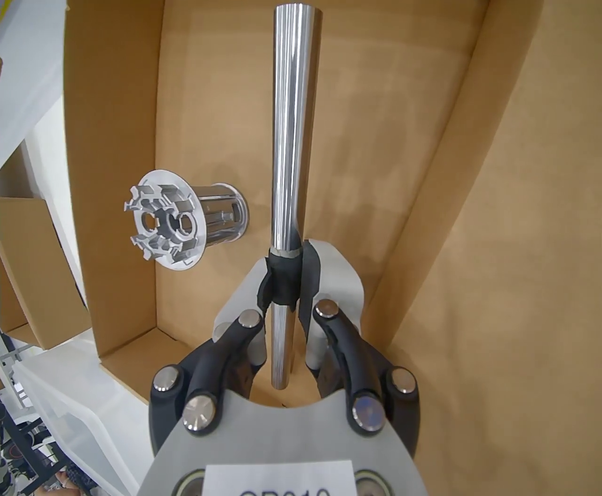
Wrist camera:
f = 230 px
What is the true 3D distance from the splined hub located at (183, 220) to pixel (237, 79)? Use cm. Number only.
9.9
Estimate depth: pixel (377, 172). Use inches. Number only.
4.9
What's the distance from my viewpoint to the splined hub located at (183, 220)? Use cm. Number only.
13.0
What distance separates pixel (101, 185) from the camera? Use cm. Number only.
16.3
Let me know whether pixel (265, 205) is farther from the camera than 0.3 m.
no
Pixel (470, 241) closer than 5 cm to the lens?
no
